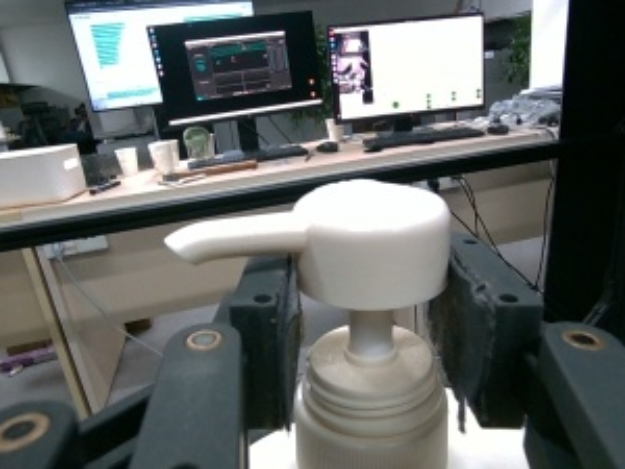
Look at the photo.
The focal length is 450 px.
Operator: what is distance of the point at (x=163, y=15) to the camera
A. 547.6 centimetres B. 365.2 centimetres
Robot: B.
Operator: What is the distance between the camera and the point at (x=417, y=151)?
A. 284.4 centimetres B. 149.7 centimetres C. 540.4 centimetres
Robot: B.
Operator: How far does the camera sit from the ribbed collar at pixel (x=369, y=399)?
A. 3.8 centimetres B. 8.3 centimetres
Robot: B.
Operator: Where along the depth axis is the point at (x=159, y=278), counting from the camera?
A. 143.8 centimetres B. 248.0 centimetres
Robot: A.
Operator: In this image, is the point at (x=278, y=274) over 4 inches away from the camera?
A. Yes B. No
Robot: B.
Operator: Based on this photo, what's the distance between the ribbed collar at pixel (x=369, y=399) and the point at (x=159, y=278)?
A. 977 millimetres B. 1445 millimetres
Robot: B.
